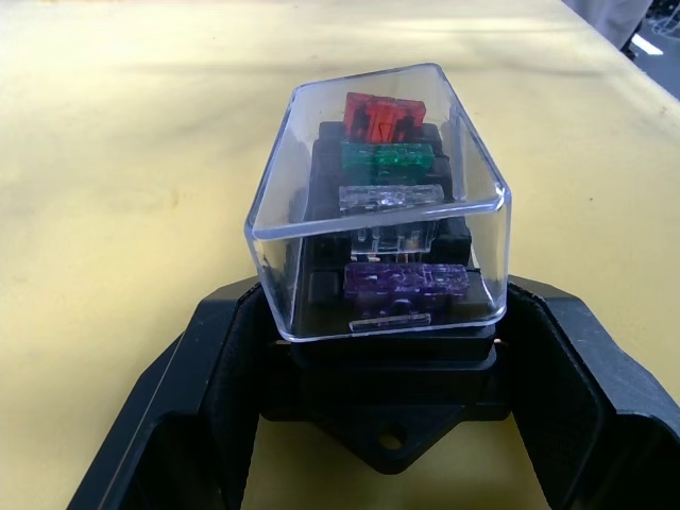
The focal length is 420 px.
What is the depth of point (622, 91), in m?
0.217
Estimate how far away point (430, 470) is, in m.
0.083
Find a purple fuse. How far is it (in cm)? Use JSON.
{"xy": [400, 291], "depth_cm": 6.9}
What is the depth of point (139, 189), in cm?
14.9
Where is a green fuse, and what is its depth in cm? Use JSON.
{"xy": [372, 164], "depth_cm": 8.5}
